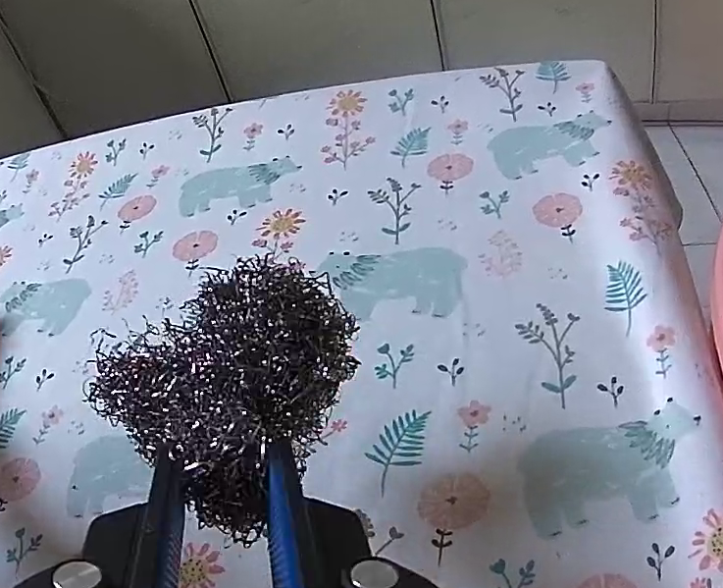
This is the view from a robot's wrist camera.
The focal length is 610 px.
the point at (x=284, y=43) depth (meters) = 0.975
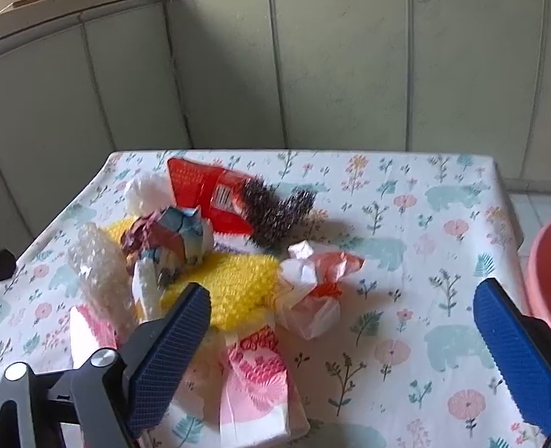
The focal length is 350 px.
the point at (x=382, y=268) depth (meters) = 0.274
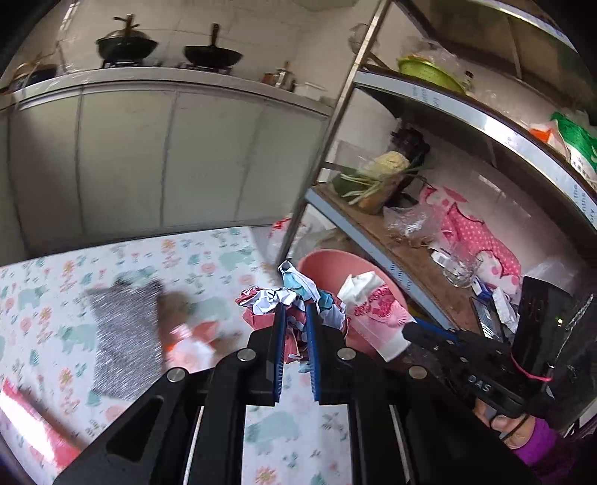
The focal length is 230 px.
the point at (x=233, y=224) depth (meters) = 1.214
